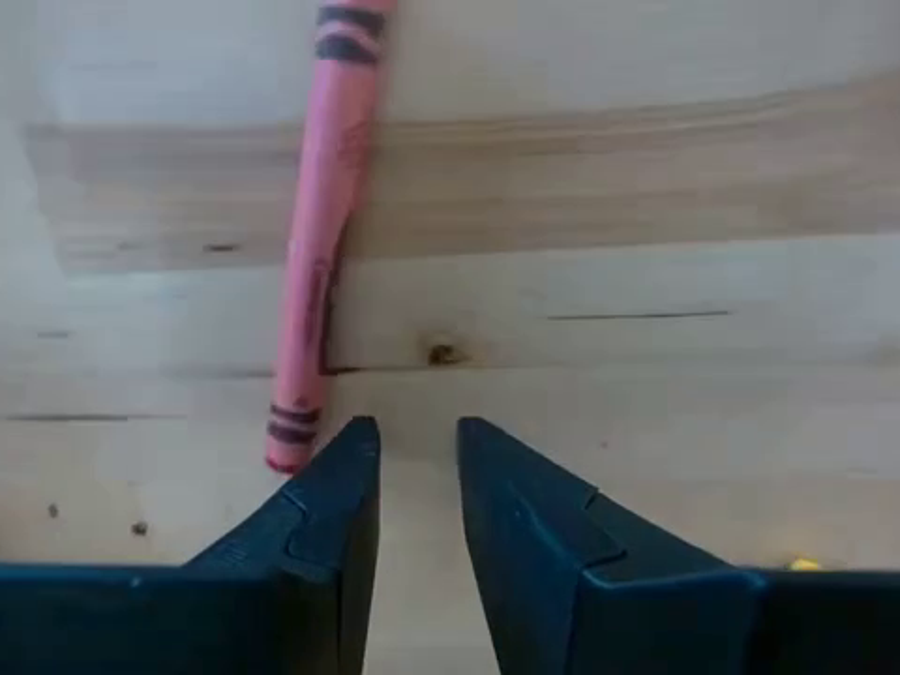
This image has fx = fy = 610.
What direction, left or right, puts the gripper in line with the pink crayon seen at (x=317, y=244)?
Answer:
Left.
